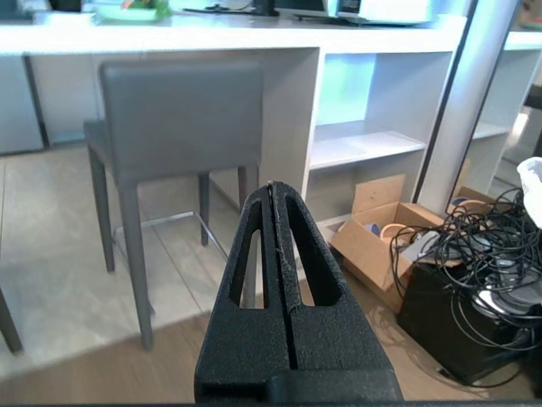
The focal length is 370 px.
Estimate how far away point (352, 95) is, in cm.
158.5
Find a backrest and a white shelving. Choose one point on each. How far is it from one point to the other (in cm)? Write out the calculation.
Backrest: pixel (182, 104), depth ≈ 82.7 cm
White shelving: pixel (351, 142), depth ≈ 140.7 cm
Gap in the image plane ≈ 54.6 cm
Depth gap = 140.7 − 82.7 = 58.0 cm
Total distance = √(gap in the image plane² + depth gap²) = √(54.6² + 58.0²) = 79.7 cm
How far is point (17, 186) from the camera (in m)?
1.97
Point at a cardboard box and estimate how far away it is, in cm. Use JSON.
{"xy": [379, 208], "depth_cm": 146.4}
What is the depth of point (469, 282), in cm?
101.0
